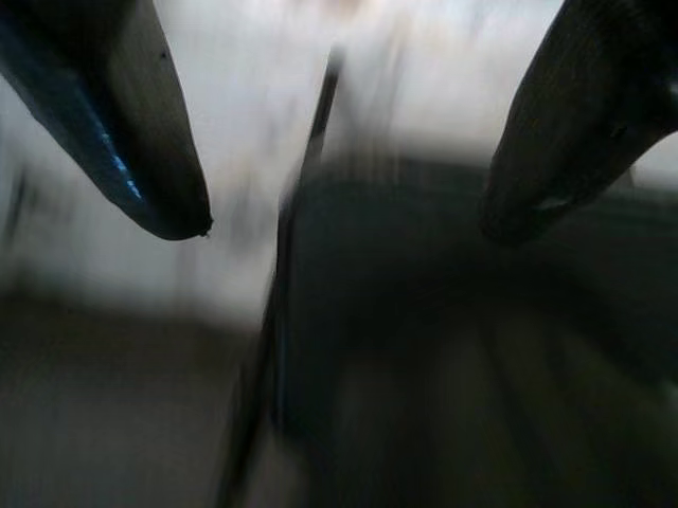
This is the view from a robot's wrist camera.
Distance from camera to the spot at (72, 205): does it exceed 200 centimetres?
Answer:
no
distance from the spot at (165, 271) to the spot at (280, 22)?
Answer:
49.9 centimetres
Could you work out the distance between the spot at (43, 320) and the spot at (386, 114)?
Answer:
76.4 centimetres
